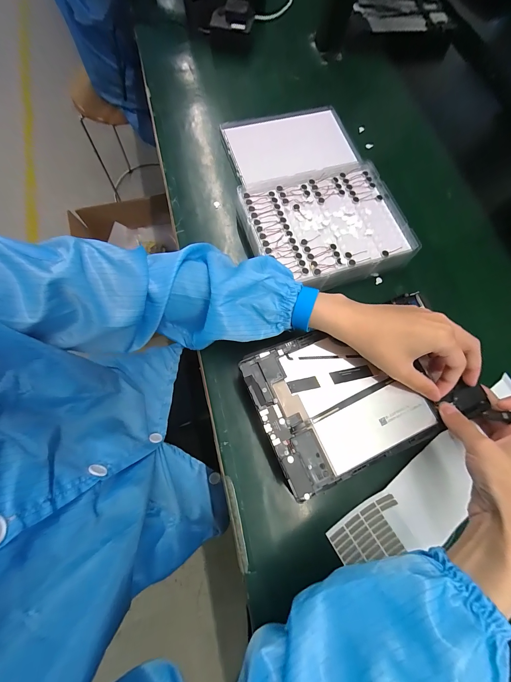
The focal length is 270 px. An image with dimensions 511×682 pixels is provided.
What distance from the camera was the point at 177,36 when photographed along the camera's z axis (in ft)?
1.85

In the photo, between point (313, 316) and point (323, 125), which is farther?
point (323, 125)

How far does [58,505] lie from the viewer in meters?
0.24

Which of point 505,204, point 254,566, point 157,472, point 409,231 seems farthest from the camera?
point 505,204

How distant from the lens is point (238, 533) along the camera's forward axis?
0.963 feet

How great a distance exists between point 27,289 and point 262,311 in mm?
207

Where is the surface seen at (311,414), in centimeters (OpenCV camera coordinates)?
(5.9, 7.7, 28.5)

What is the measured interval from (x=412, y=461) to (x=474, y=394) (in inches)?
4.08

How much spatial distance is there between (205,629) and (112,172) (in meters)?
1.89

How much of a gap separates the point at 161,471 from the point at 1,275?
337 millimetres

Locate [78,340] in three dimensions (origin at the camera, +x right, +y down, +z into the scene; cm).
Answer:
(-18.8, -0.1, 28.9)

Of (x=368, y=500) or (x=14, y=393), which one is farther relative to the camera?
(x=368, y=500)

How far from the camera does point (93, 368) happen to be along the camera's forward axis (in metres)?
0.35

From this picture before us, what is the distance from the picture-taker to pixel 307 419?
0.28 metres

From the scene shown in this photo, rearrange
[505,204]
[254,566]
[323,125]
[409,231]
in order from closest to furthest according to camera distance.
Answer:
[254,566]
[409,231]
[323,125]
[505,204]

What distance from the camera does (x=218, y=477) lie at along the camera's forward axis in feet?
1.55

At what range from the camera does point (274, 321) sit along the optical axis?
0.30 meters

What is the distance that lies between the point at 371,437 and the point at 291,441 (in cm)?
8.7

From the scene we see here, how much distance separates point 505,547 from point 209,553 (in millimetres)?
980

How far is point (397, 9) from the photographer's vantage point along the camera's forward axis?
55.7 centimetres

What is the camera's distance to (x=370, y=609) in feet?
0.68

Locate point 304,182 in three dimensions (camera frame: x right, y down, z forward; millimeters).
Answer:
(72, -234, 400)
